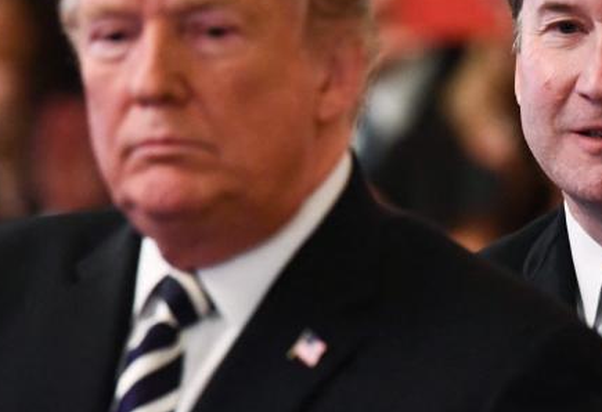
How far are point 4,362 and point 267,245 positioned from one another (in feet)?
1.16

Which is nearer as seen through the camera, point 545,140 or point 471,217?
point 545,140

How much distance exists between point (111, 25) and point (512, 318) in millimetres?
533

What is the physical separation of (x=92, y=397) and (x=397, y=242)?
14.9 inches

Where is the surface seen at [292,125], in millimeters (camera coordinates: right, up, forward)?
(-9, 87, 5079)

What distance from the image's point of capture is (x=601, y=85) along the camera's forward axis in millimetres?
5716

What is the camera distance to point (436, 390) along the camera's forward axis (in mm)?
4909

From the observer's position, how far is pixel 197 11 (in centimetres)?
499

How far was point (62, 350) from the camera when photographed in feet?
17.2

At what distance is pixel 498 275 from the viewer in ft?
16.7

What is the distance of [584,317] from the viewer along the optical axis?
6036mm

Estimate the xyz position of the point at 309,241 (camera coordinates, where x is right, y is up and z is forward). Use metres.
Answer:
(0.01, -0.04, 5.14)

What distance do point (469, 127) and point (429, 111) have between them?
0.27 metres

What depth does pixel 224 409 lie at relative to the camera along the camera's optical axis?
498cm

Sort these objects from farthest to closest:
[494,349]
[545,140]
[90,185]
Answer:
[90,185]
[545,140]
[494,349]

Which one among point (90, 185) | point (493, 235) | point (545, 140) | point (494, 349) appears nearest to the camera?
point (494, 349)

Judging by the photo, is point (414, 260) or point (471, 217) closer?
point (414, 260)

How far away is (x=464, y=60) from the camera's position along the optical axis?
13847 mm

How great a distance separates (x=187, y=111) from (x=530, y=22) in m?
1.01

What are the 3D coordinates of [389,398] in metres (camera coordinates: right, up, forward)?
(0.09, -0.20, 4.95)

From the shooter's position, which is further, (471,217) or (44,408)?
(471,217)

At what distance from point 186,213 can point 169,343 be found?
0.19 metres

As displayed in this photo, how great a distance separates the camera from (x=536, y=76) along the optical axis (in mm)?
5864
